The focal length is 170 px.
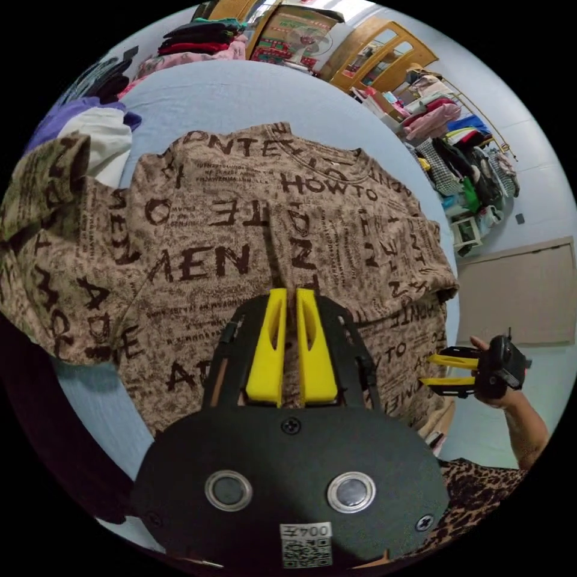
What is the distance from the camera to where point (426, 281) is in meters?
0.27

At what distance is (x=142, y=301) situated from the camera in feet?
0.42

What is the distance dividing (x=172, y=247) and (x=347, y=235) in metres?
0.21

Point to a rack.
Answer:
[505,146]

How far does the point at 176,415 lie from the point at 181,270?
15.6 centimetres

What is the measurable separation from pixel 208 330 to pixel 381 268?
0.25 m

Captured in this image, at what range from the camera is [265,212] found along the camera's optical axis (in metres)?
0.19

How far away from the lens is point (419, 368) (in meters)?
0.28

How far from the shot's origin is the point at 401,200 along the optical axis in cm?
30.1

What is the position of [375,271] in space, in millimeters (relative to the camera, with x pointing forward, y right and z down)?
(237, 127, -35)

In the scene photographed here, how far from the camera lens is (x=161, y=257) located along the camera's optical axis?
0.14 metres

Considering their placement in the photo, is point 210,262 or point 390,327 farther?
point 390,327

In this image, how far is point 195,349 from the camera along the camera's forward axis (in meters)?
0.15

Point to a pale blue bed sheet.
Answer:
(240, 96)

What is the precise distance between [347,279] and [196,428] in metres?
0.22

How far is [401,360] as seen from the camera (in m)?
0.26

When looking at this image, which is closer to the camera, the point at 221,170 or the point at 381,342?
the point at 221,170

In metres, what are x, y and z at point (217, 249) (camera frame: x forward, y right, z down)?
(0.163, -0.075, -0.047)
